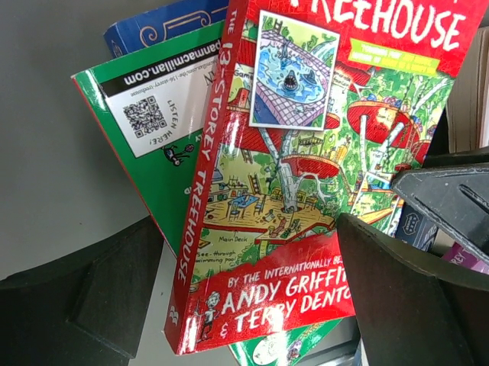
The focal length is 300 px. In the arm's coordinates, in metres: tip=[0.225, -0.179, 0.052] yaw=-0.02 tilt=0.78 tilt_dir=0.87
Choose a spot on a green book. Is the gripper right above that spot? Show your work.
Green book: pixel (145, 130)
Where the gripper would land: (250, 221)
Offset right in the image ≈ -0.047 m
Offset up in the image ≈ 0.050 m
Image right, in the arm's axes = (cos(yaw), sin(yaw)) = (cos(-0.02), sin(-0.02)) = (1.000, -0.020)
Image up, in the arm's axes = (-sin(yaw), cos(yaw)) = (0.020, 1.000)
Move = offset right × image right + offset up × image up = -0.047 × (1.000, -0.020) + 0.050 × (0.020, 1.000) = (-0.046, 0.051) m
Goal = tip + move = (0.225, -0.179) + (-0.046, 0.051) = (0.179, -0.128) m
Distance to move = √((-0.046)² + 0.051²) = 0.069 m
Lined up (within 0.02 m)? 0.069 ≥ 0.02, so no
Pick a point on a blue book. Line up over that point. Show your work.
Blue book: pixel (168, 18)
Where the gripper would land: (250, 221)
Offset right in the image ≈ -0.030 m
Offset up in the image ≈ 0.091 m
Image right, in the arm's axes = (cos(yaw), sin(yaw)) = (cos(-0.02), sin(-0.02)) = (1.000, -0.020)
Image up, in the arm's axes = (-sin(yaw), cos(yaw)) = (0.020, 1.000)
Move = offset right × image right + offset up × image up = -0.030 × (1.000, -0.020) + 0.091 × (0.020, 1.000) = (-0.028, 0.092) m
Goal = tip + move = (0.225, -0.179) + (-0.028, 0.092) = (0.197, -0.087) m
Distance to move = √((-0.028)² + 0.092²) = 0.096 m
Lined up before moving (within 0.02 m)? 0.096 ≥ 0.02, so no
